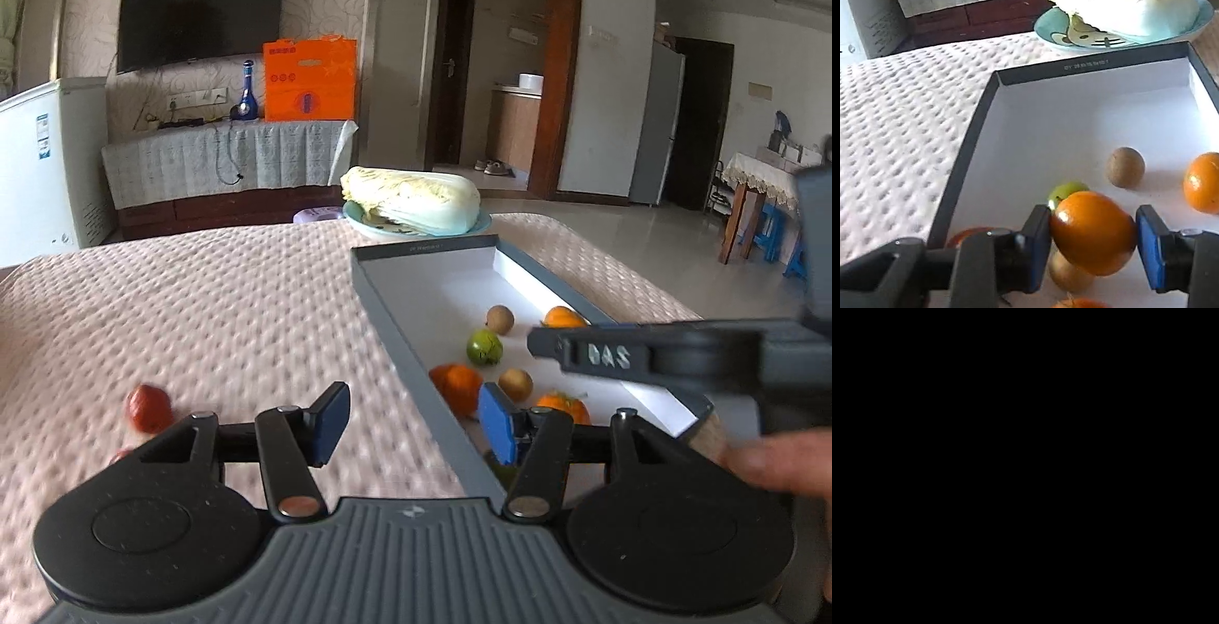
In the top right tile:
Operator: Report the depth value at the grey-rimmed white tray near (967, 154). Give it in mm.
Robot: The camera is separated from the grey-rimmed white tray near (967, 154) by 280mm.
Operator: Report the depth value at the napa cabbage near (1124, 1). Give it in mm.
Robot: The camera is separated from the napa cabbage near (1124, 1) by 393mm.
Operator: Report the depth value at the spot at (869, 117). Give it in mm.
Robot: The camera is separated from the spot at (869, 117) by 450mm.
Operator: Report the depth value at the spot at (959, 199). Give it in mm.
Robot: The camera is separated from the spot at (959, 199) by 253mm.
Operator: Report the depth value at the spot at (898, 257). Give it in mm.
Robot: The camera is separated from the spot at (898, 257) by 85mm.
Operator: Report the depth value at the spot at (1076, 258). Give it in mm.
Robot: The camera is separated from the spot at (1076, 258) by 125mm.
